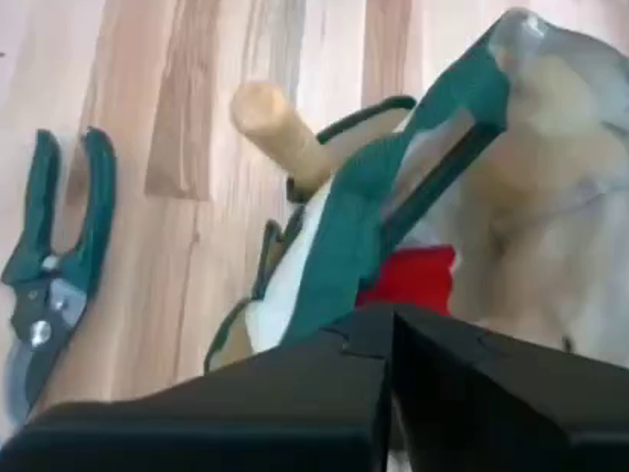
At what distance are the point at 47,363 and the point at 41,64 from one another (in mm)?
186

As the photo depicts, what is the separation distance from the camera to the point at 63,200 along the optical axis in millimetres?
301

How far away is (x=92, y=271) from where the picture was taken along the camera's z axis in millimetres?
275

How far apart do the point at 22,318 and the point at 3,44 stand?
176mm

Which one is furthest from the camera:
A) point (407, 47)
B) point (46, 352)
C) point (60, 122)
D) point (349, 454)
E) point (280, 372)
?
point (407, 47)

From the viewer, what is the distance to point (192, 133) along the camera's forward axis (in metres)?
0.321

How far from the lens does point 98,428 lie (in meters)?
0.038

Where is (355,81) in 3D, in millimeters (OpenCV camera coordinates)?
(30, -108, 344)

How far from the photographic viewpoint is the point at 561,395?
4.9 cm

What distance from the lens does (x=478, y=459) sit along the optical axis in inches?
2.34

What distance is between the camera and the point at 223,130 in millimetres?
324

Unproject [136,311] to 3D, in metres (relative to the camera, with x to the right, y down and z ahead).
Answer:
(-0.102, 0.044, 0.291)

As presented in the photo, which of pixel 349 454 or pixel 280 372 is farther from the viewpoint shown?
pixel 280 372

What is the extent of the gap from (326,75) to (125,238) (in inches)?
6.73

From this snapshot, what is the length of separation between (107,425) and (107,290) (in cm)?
27.4

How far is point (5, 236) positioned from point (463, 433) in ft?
0.994

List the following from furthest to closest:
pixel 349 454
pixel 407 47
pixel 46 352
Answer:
1. pixel 407 47
2. pixel 46 352
3. pixel 349 454

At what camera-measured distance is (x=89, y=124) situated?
0.314 meters

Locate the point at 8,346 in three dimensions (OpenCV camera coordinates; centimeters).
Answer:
(-16.8, 6.1, 27.9)

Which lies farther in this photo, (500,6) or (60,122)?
(500,6)

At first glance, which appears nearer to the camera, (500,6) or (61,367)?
(61,367)

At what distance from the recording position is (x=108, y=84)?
322 mm

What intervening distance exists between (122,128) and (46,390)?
0.159 m
